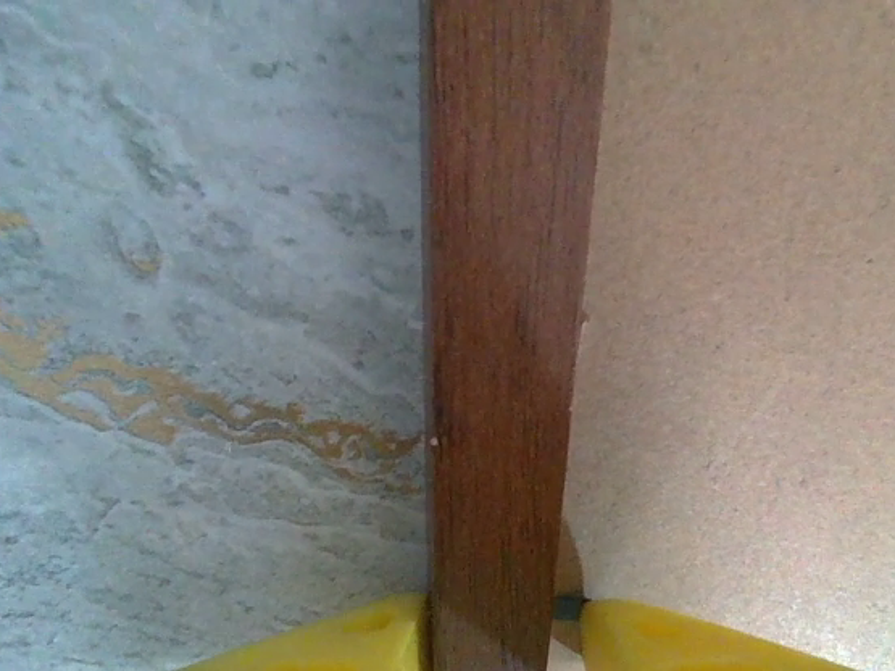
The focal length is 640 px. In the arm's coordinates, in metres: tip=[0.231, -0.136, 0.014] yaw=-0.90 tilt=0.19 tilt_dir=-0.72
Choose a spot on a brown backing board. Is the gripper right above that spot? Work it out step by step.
Brown backing board: at (515, 68)
Going straight down, the gripper lands at: (515, 626)
Offset right in the image: about -0.001 m
Offset up in the image: about 0.073 m
Image right, in the arm's axes = (cos(yaw), sin(yaw)) = (cos(-0.90), sin(-0.90)) = (0.622, -0.783)
Image up, in the arm's axes = (-sin(yaw), cos(yaw)) = (0.783, 0.622)
Move = offset right * image right + offset up * image up = -0.001 * (0.622, -0.783) + 0.073 * (0.783, 0.622) = (0.057, 0.046) m
New position = tip + move = (0.231, -0.136) + (0.057, 0.046) = (0.288, -0.090) m
Length of the move = sqrt(0.057^2 + 0.046^2) = 0.073 m
Lined up (within 0.02 m)? 0.073 >= 0.02, so no
